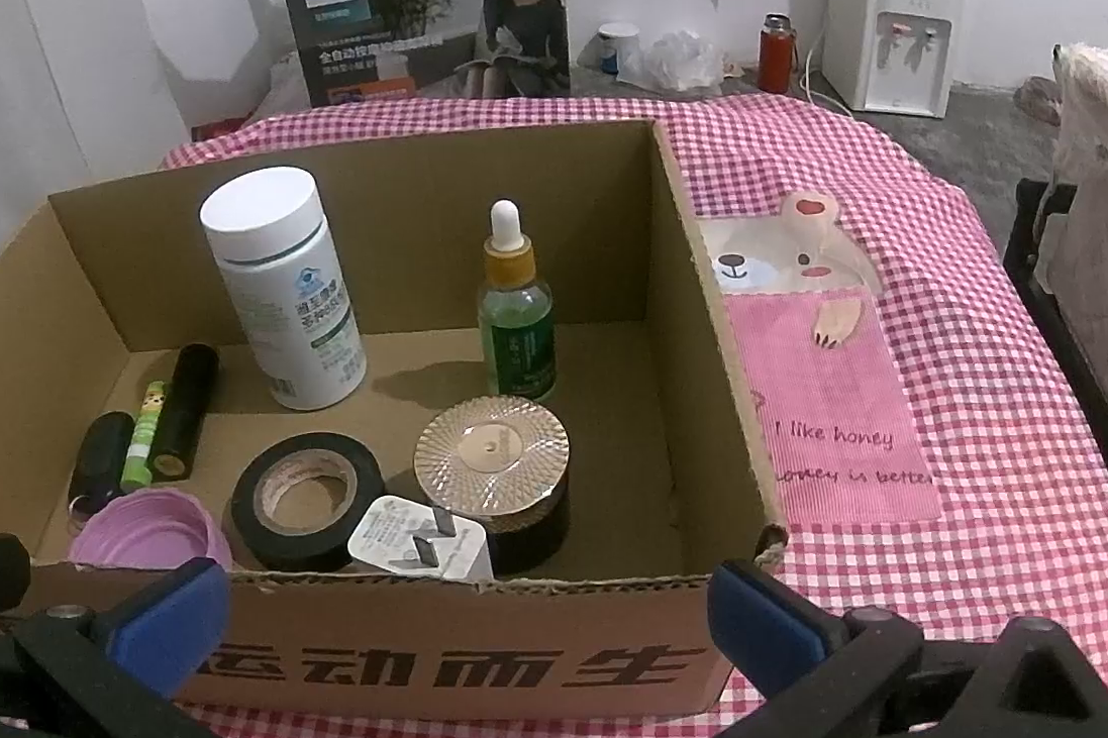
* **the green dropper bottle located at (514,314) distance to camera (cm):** 32.4
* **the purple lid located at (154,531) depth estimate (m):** 0.313
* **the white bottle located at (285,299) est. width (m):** 0.052
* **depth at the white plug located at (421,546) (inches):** 10.6
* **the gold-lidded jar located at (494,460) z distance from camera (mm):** 290
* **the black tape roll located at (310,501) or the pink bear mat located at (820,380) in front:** black tape roll
